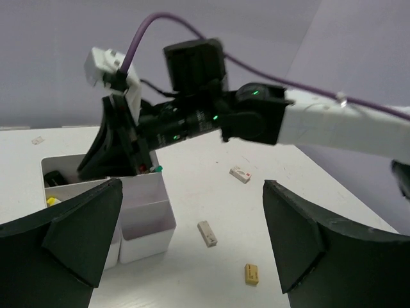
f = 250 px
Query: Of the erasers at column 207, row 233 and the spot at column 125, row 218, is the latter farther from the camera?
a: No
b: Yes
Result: a
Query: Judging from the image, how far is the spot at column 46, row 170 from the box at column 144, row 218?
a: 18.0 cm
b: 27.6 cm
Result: a
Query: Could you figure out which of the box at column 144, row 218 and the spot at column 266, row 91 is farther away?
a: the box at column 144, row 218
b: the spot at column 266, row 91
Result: a
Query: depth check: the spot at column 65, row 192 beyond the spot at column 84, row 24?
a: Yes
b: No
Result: b
